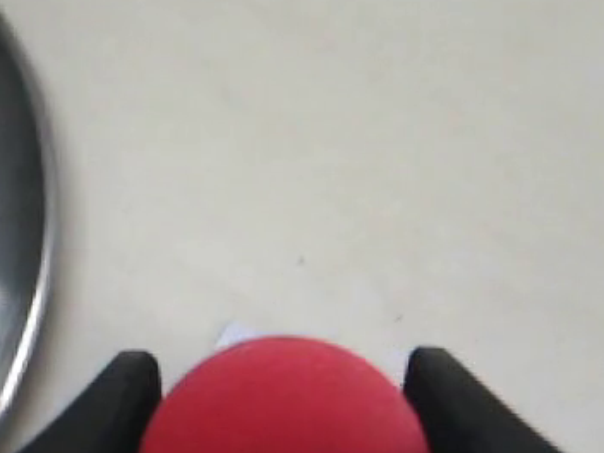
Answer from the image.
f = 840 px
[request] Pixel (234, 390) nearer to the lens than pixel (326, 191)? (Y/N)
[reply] Y
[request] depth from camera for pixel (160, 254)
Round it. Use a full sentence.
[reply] Looking through the camera, pixel (160, 254) is about 0.27 m away.
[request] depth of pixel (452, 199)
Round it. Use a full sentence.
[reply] From the viewpoint of this photo, pixel (452, 199) is 0.27 m away.
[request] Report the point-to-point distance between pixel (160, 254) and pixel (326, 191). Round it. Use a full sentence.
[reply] The distance from pixel (160, 254) to pixel (326, 191) is 0.06 m.
